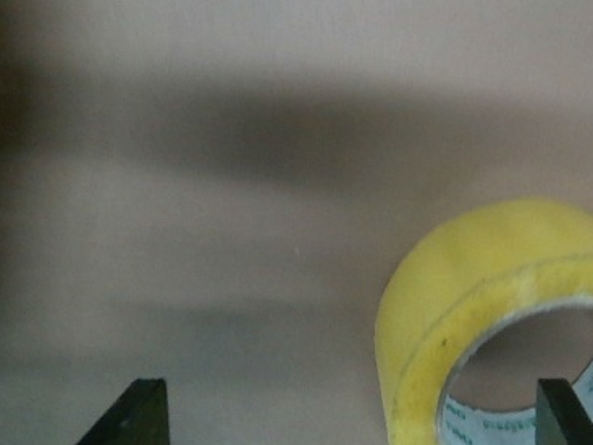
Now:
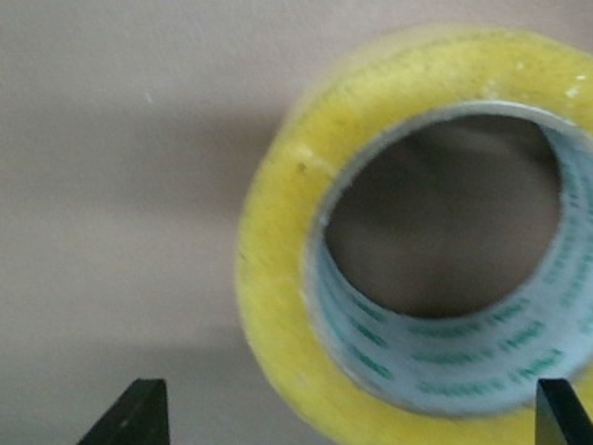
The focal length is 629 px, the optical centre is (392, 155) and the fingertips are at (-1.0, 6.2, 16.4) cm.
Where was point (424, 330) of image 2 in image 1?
[495, 424]
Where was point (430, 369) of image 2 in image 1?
out of view
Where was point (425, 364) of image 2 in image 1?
out of view
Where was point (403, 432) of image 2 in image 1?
out of view
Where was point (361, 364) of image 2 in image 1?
out of view
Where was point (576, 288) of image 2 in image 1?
out of view
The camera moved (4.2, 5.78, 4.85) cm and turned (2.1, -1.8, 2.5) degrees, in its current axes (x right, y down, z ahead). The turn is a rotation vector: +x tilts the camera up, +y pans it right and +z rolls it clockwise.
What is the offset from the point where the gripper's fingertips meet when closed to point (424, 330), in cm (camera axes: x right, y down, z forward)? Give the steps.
Same point in image 1: (495, 424)
Lens distortion: small
With the camera's turn undone = (495, 424) rotated by (-2.1, 1.8, -2.5) degrees = (530, 448)
Parallax in y = 448 - 330 = 118 px
Pixels from centre = 448 - 155 = 293 px
Depth = (focal length * move down - pixels from centre * move ahead) / parallax = (629 * 5.78 - 293 * 4.85) / 118 = (3635.62 - 1421.05) / 118 = 2214.57 / 118 = 18.8 cm
Right of the camera = (x - centre x) * depth / focal length = (424 - 392) * 18.8 / 629 = 1.0 cm
Down from the camera = (y - centre y) * depth / focal length = (330 - 155) * 18.8 / 629 = 5.2 cm
From the fingertips = (right, down, depth) - fingertips = (1.0, 5.2, 18.8) - (-1.0, 6.2, 16.4) = (2.0, -1.0, 2.4) cm
Between the fingers? no
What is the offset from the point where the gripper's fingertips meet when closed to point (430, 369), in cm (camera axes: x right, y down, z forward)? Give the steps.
Same point in image 1: out of view, so can't triangulate
Estimated depth: about 16.6 cm
Right of the camera = (x - centre x) * depth / focal length = (430 - 392) * 16.6 / 629 = 1.0 cm
Down from the camera = (y - centre y) * depth / focal length = (369 - 155) * 16.6 / 629 = 5.6 cm
From the fingertips = (right, down, depth) - fingertips = (1.0, 5.6, 16.6) - (-1.0, 6.2, 16.4) = (2.0, -0.6, 0.2) cm
Between the fingers? maybe
